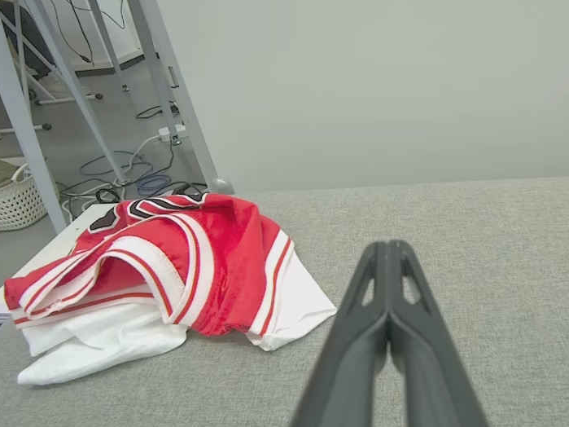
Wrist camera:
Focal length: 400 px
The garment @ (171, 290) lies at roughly 0.300 m from the camera.
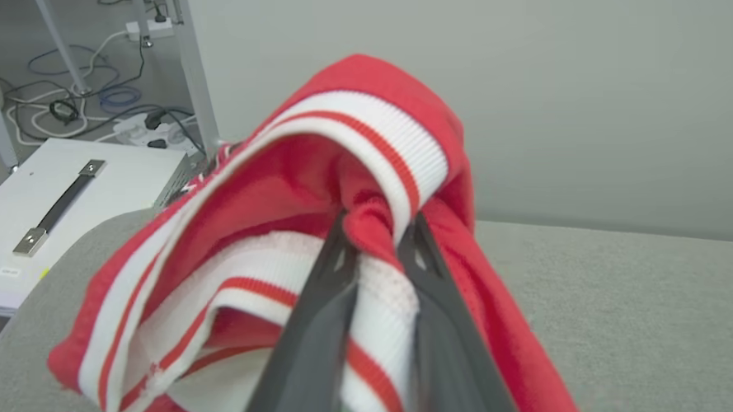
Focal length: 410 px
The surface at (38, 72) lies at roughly 1.135 m from the camera.
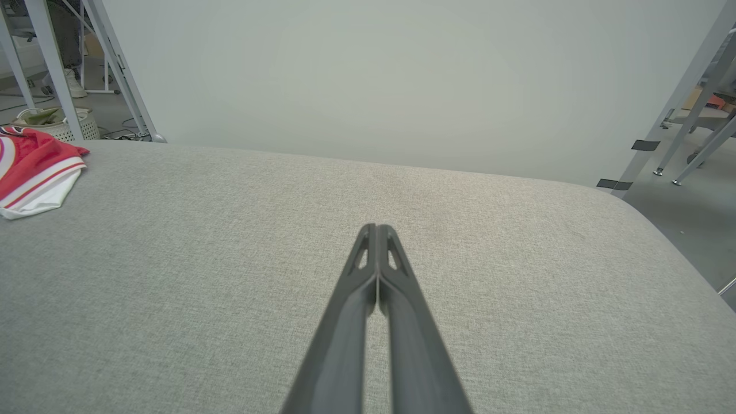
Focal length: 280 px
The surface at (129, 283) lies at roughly 0.246 m from the camera.
